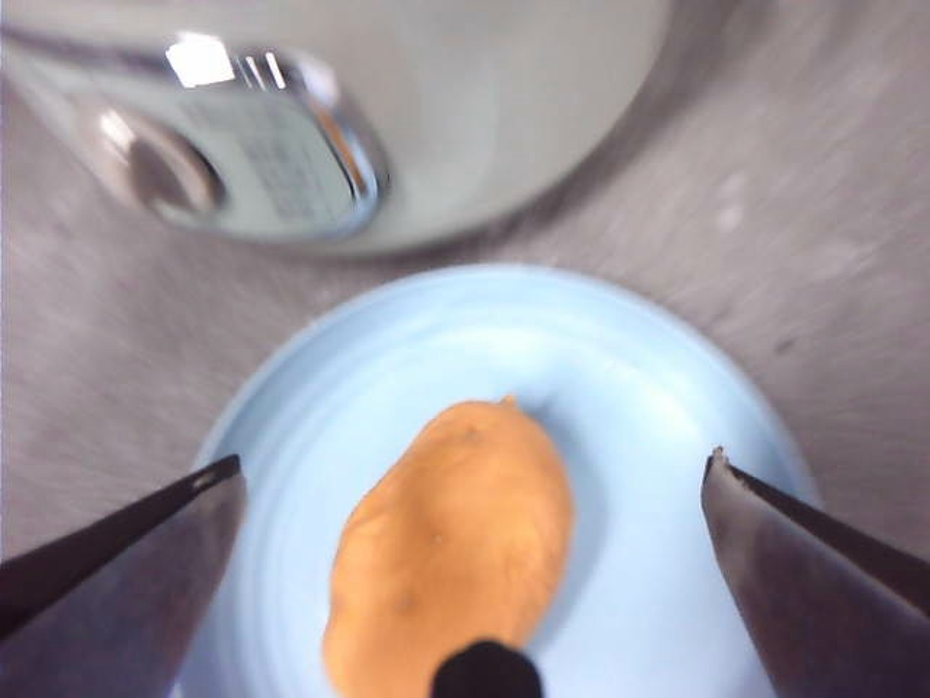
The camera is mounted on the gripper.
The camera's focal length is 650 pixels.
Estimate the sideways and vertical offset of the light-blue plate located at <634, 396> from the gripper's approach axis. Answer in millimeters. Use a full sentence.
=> Aligning the claw with the light-blue plate located at <634, 396> in the gripper frame takes 57 mm right and 29 mm down.
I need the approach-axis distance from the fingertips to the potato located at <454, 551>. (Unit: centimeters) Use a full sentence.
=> To be level with the potato located at <454, 551>, the gripper must still advance 2.3 cm.
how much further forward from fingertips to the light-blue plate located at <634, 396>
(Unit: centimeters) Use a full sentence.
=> The axial distance from the jaws to the light-blue plate located at <634, 396> is 9.6 cm.
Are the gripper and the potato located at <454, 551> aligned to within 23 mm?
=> no
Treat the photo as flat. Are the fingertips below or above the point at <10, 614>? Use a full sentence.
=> In the photo, the fingertips are above the point at <10, 614>.
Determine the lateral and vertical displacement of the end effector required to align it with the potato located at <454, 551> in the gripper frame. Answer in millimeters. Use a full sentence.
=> To center the potato located at <454, 551> on the tool axis, the gripper moves 6 mm left and 38 mm down.
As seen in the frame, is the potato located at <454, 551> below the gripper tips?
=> Yes.
